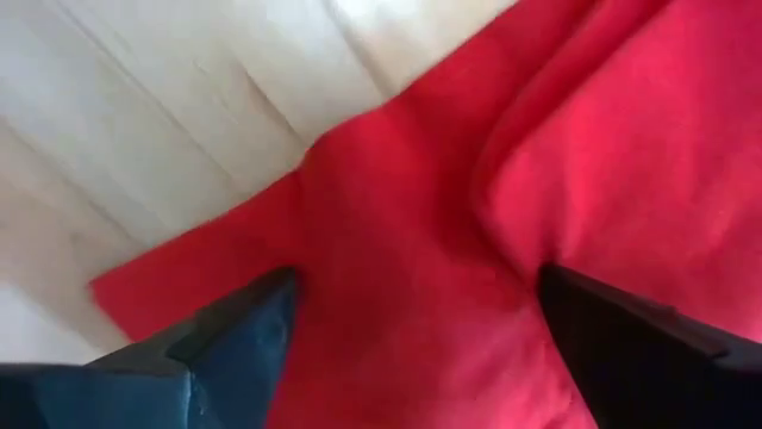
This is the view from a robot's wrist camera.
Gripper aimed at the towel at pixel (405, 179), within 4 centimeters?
yes
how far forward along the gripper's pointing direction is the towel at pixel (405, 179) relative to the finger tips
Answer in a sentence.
Looking down the gripper's axis, the fingertips are behind the towel at pixel (405, 179) by 1.0 centimeters.
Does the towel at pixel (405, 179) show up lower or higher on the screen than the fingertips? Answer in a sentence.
The towel at pixel (405, 179) is higher in the image.
